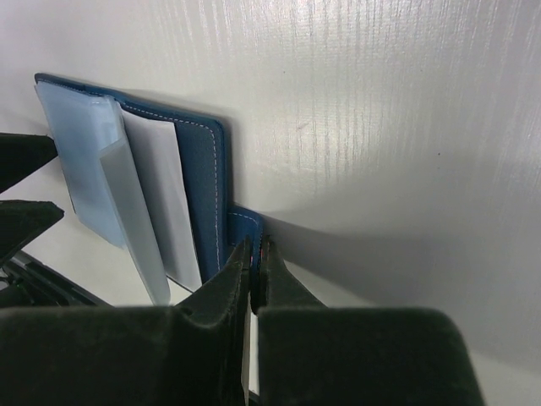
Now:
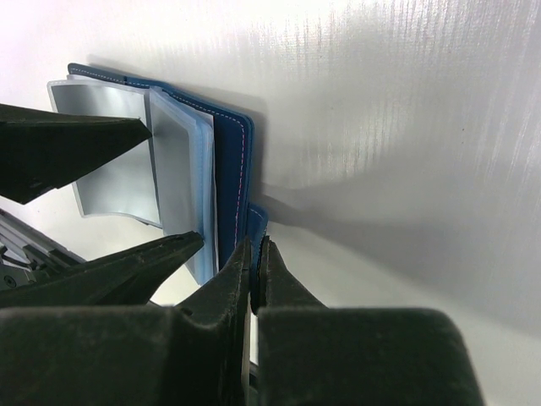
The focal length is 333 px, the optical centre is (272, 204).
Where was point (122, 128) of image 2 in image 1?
moved
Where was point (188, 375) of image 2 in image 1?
on the gripper
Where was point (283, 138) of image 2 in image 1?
[256, 144]
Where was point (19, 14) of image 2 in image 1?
out of view
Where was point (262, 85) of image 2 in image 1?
[229, 88]
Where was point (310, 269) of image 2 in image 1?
hidden
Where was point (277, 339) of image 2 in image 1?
on the gripper
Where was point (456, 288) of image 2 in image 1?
hidden
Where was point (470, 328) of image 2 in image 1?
hidden
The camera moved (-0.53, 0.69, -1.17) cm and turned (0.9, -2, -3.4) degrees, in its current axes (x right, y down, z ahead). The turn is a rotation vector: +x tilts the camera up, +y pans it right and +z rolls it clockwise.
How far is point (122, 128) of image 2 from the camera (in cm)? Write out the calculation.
In image 1: it moved, so can't triangulate
Depth by eye ≈ 17.5 cm
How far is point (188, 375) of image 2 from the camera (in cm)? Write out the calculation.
In image 1: it moves with the camera, so can't triangulate
Depth by eye ≈ 4.3 cm
